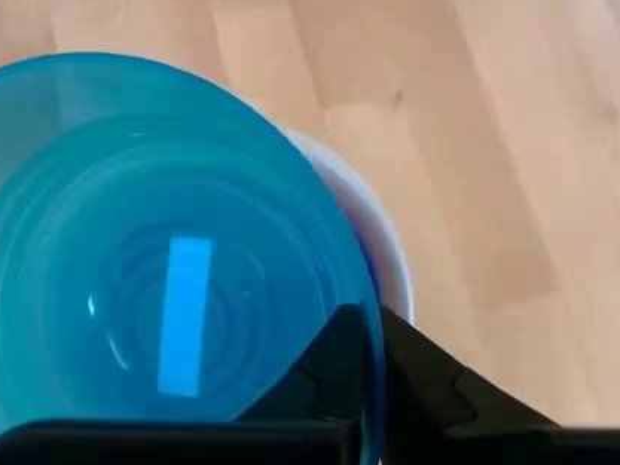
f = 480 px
Query: What distance separates the spot at pixel (x=388, y=314) from the camera? Round it.
Result: ~10cm
Query: i need the depth for the spot at pixel (x=362, y=150)
Round it.
Result: ~26cm
Query: Next, the distance between the spot at pixel (x=9, y=370) and the spot at pixel (x=362, y=150). Round it.
Result: ~19cm
Query: What's the depth of the spot at pixel (x=320, y=121) in this frame? Round it.
Result: ~27cm
